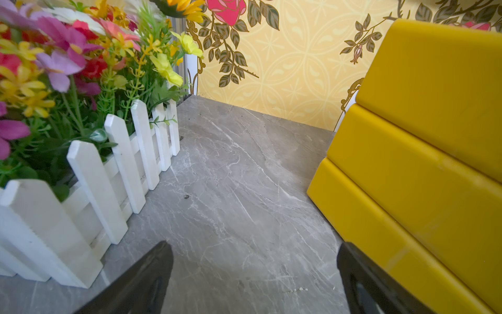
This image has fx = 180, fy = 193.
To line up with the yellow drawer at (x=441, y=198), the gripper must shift right.
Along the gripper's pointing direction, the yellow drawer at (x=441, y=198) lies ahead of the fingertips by 2 in.
